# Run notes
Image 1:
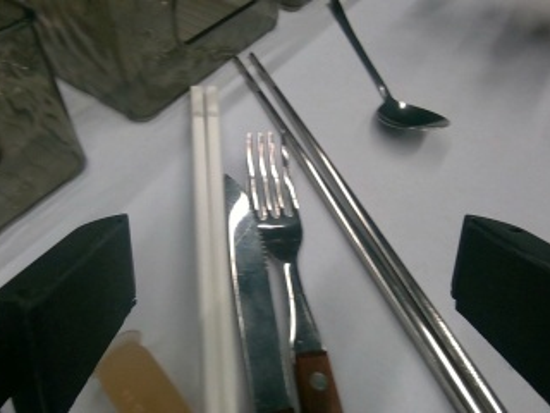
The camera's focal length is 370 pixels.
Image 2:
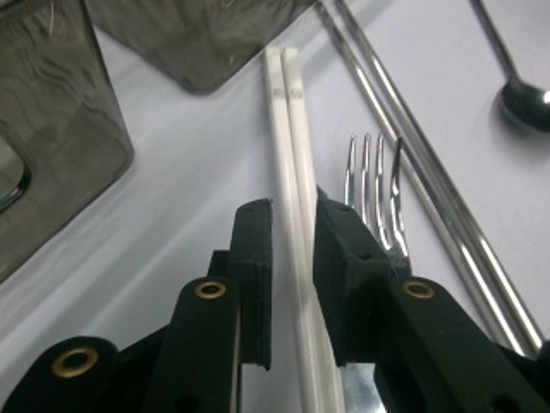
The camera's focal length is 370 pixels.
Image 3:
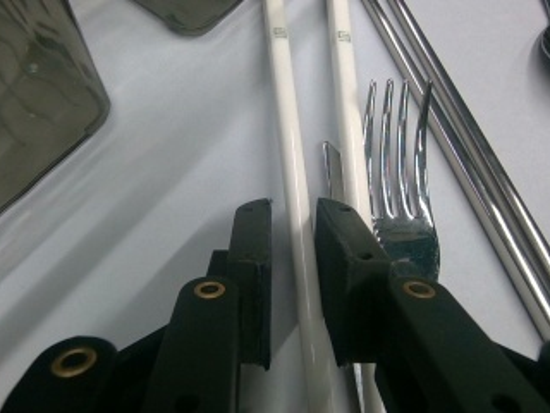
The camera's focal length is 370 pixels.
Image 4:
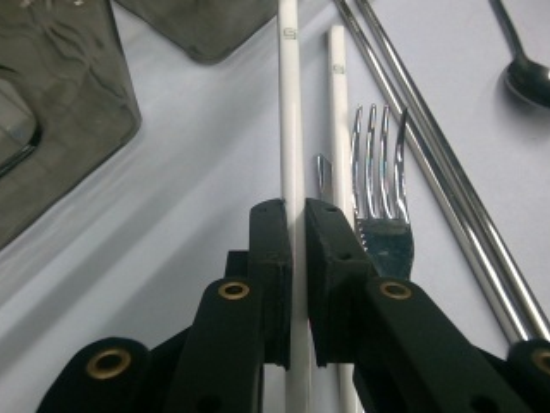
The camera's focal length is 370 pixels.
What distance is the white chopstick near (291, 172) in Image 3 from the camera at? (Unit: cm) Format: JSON {"value_cm": 10.1}
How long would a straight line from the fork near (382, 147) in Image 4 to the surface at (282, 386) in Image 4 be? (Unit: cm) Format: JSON {"value_cm": 10.5}
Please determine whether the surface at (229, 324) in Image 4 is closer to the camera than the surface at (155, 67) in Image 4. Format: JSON {"value": true}
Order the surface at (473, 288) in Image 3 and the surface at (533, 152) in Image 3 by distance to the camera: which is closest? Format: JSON {"value": "surface at (473, 288) in Image 3"}
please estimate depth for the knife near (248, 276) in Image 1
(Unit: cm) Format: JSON {"value_cm": 15.6}
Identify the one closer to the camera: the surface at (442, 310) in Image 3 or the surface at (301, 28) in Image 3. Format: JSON {"value": "surface at (442, 310) in Image 3"}
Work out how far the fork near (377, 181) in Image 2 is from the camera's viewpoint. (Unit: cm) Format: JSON {"value_cm": 15.7}
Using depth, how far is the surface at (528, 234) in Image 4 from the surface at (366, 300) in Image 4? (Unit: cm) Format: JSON {"value_cm": 12.3}
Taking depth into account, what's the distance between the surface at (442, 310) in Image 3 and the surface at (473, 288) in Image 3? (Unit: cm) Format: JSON {"value_cm": 6.8}
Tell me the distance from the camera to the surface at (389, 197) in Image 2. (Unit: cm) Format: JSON {"value_cm": 15.5}
